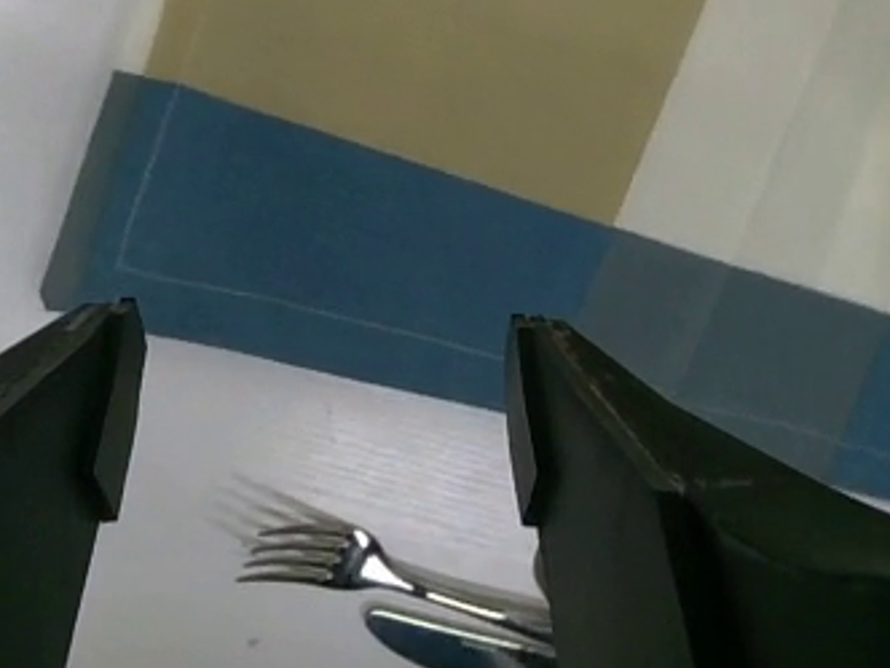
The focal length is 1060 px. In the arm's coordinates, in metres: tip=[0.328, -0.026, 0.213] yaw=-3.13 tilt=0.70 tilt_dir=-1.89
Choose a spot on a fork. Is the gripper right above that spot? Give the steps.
Fork: pixel (314, 553)
Spot straight below the gripper: (175, 132)
Offset right in the image: about 0.048 m
Offset up in the image: about -0.161 m
Image right, in the arm's axes = (cos(yaw), sin(yaw)) = (cos(-3.13), sin(-3.13)) = (-1.000, -0.012)
Image up, in the arm's axes = (-sin(yaw), cos(yaw)) = (0.012, -1.000)
Move = offset right * image right + offset up * image up = 0.048 * (-1.000, -0.012) + (-0.161) * (0.012, -1.000) = (-0.050, 0.160) m
Goal = tip + move = (0.328, -0.026) + (-0.050, 0.160) = (0.278, 0.134) m
Distance to move = sqrt((-0.050)^2 + 0.160^2) = 0.168 m
Lined up (within 0.02 m)? 0.168 >= 0.02, so no
